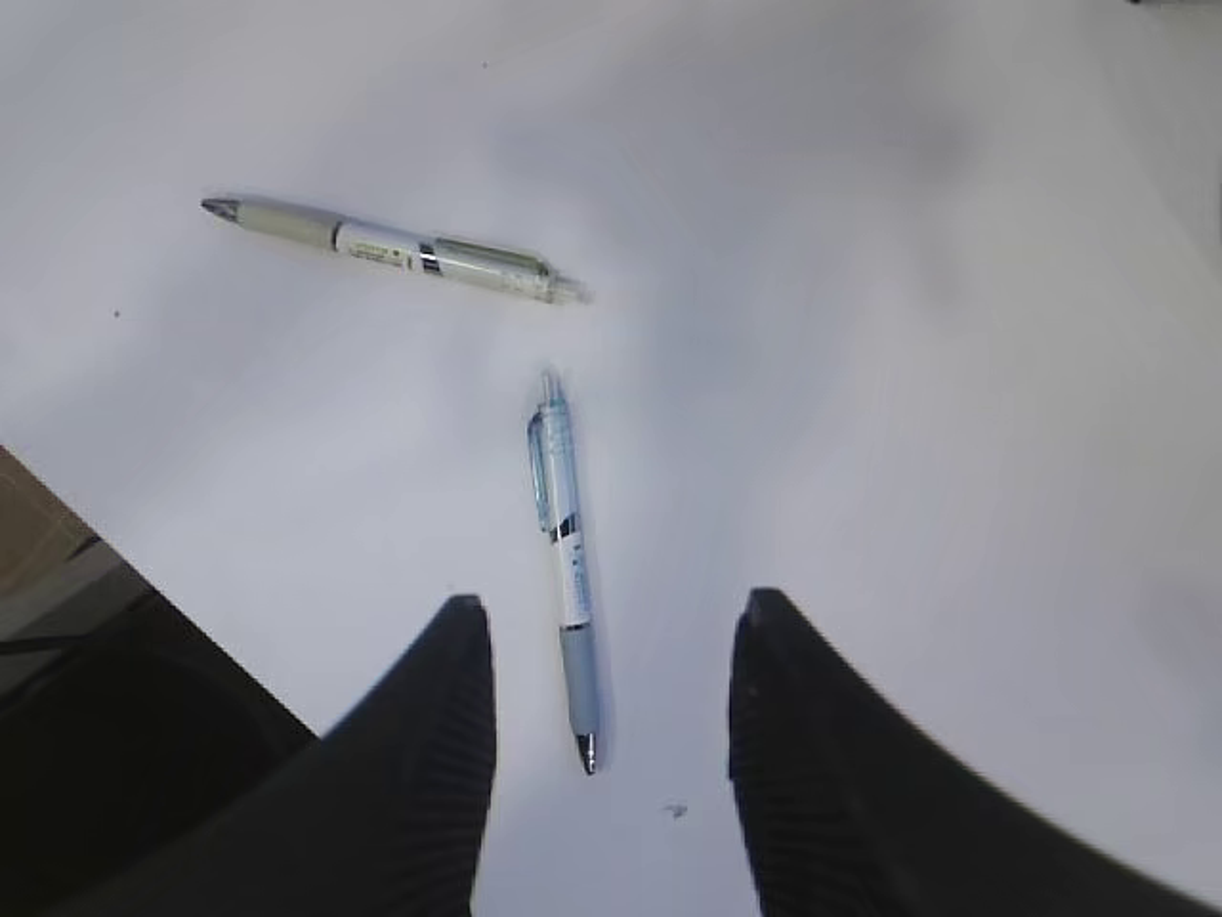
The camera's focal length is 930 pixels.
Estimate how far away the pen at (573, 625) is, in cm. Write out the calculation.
Physical size ≈ 14.7 cm
Endpoints: (542, 382), (593, 772)
Size in pixels = √((593 − 542)² + (772 − 382)²) = 393 px
Distance from the camera = focal length × physical size ÷ size in pixels = 930 × 14.7 ÷ 393 = 34.8 cm
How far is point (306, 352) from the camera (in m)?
0.367
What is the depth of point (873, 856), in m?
0.066
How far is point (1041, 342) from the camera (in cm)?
34.6
